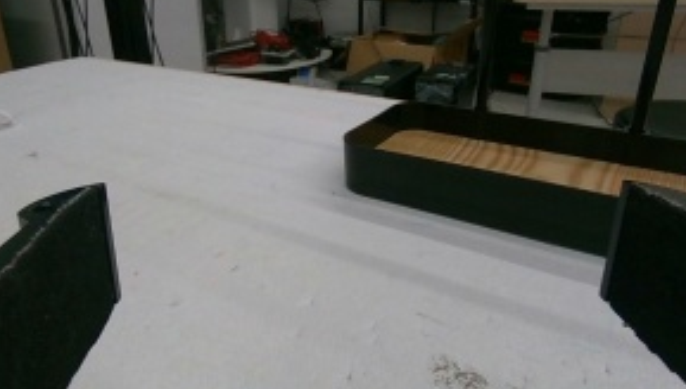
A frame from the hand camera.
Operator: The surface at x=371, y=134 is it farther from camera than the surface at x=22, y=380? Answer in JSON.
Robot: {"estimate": true}
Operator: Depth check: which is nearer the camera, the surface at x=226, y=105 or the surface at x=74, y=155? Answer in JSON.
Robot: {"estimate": "surface at x=74, y=155"}
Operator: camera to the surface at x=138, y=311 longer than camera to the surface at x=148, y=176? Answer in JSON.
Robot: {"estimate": false}
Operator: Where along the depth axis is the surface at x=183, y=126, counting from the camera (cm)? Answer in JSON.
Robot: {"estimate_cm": 40.9}
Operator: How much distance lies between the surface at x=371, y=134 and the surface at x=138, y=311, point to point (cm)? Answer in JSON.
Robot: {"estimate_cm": 18.3}
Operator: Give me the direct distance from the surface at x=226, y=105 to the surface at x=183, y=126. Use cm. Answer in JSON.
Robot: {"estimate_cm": 6.4}
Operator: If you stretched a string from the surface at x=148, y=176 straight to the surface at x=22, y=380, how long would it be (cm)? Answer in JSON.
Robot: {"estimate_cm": 27.7}
